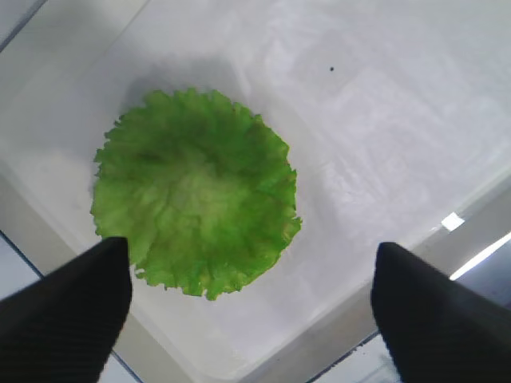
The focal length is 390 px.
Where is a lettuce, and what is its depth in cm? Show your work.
Position in the image: (196, 183)
Edges: (123, 114), (265, 269)
Apparent span = sqrt((265 - 123)**2 + (269 - 114)**2) = 210 px
Physical span ~ 11.7 cm
Distance = focal length * physical span / apparent span = 390 * 11.7 / 210 = 21.7 cm
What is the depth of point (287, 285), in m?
0.243
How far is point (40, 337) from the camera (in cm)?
7.3
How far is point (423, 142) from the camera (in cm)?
22.2
